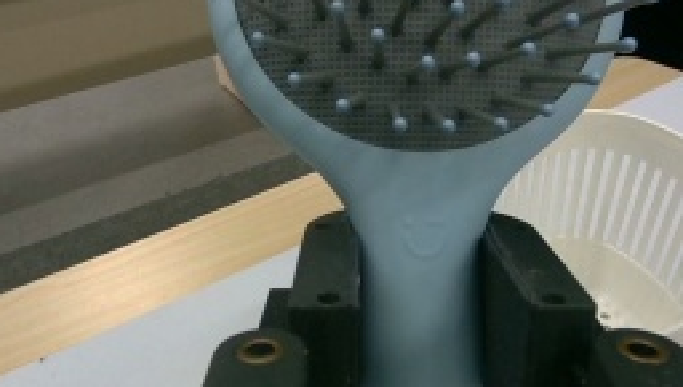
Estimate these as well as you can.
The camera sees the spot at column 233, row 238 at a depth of 41.5 centimeters.
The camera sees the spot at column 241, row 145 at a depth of 190.6 centimeters.
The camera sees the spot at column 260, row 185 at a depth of 170.5 centimeters.
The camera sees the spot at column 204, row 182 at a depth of 173.3 centimeters.
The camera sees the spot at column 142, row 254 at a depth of 40.9 centimeters.
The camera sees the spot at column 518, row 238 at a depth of 9.3 centimeters.
